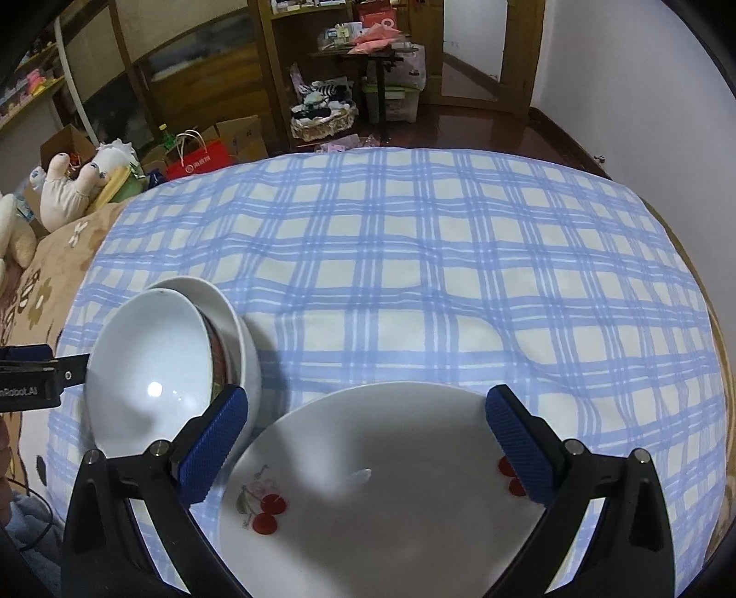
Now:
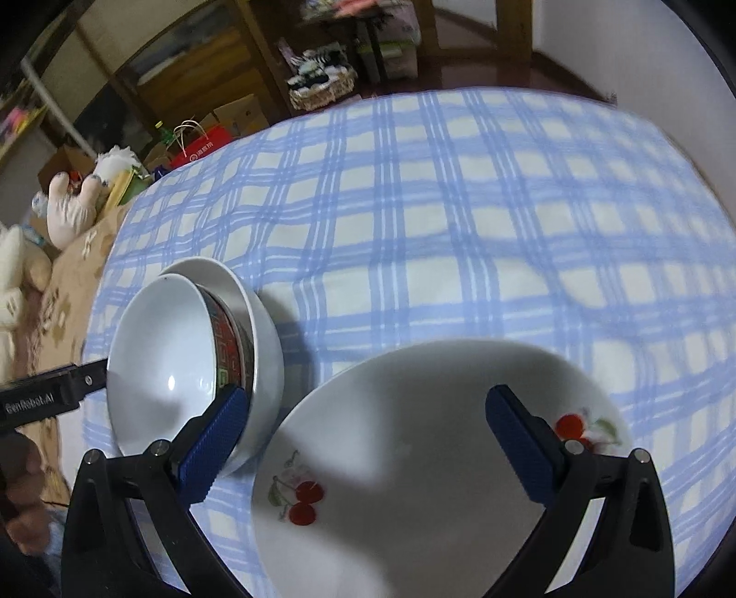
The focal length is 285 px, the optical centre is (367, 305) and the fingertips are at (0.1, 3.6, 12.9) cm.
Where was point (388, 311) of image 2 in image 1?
[358, 352]
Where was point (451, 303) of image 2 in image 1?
[414, 351]
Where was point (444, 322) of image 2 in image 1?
[407, 367]
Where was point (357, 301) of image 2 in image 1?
[332, 339]
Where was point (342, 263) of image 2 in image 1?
[322, 303]
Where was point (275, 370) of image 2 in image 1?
[254, 391]
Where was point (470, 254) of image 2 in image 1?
[437, 309]
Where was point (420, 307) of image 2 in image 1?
[387, 352]
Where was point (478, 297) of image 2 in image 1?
[439, 348]
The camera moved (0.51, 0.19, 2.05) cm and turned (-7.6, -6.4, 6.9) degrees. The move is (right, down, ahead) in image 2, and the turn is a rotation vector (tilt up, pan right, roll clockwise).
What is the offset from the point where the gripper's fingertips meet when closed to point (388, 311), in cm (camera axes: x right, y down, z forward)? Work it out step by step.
Same point in image 1: (358, 352)
Lens distortion: small
With the camera's turn undone = (358, 352) rotated by (7.6, 6.4, -6.9) degrees = (393, 313)
Shift in x = 393 - 388 = 5 px, too small to triangulate
Depth by eye ≈ 15.2 cm
Right of the camera = (x - centre x) × depth / focal length = (388 - 367) × 15.2 / 285 = 1.1 cm
Down from the camera = (y - centre y) × depth / focal length = (311 - 305) × 15.2 / 285 = 0.3 cm
From the fingertips = (right, down, depth) - fingertips = (1.1, 0.3, 15.2) - (0.1, 3.6, 12.9) = (1.0, -3.3, 2.3) cm
Would the fingertips close on that exact spot? no
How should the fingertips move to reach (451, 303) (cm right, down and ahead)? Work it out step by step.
Same point in image 1: (414, 351)
Lens distortion: small
With the camera's turn undone = (414, 351) rotated by (7.6, 6.4, -6.9) degrees = (450, 306)
Shift in y = 306 - 303 = 3 px, too small to triangulate
Depth by eye ≈ 14.3 cm
Right of the camera ≈ 4.4 cm
Down from the camera ≈ -0.1 cm
From the fingertips = (right, down, depth) - fingertips = (4.4, -0.1, 14.3) - (0.1, 3.6, 12.9) = (4.3, -3.7, 1.4) cm
Would the fingertips close on that exact spot? no
